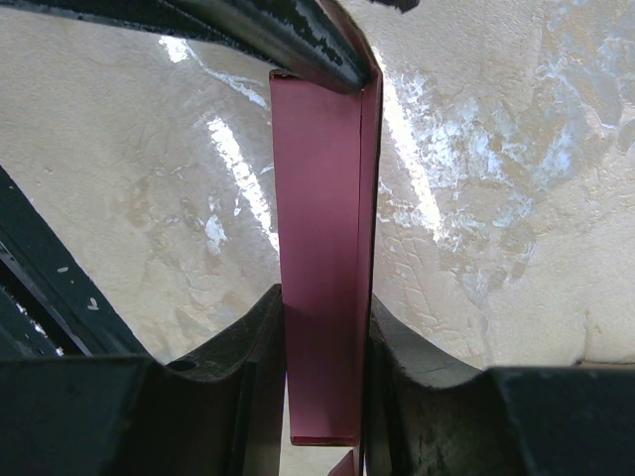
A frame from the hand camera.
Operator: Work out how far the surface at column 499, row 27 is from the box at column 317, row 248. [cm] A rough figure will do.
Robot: 13
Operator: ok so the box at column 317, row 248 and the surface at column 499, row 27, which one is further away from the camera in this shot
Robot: surface at column 499, row 27
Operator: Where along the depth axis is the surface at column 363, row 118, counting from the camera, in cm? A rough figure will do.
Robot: 10
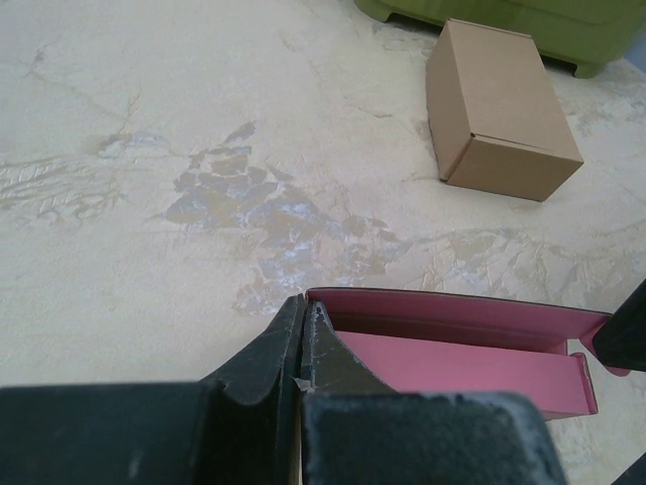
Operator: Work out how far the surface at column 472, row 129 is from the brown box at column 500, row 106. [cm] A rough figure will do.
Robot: 5
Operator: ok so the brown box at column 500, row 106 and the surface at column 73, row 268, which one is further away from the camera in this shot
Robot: brown box at column 500, row 106
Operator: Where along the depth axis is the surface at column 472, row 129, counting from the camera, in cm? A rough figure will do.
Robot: 29
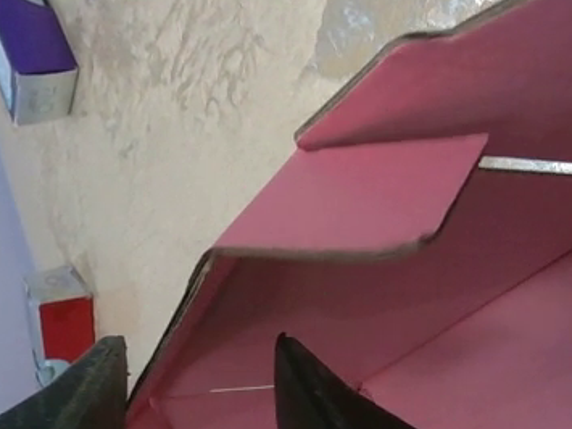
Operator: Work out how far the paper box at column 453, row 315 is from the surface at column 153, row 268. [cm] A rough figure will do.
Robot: 22
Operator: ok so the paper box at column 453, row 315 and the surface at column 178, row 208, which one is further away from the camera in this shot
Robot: surface at column 178, row 208
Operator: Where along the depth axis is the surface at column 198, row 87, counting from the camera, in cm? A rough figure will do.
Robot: 28
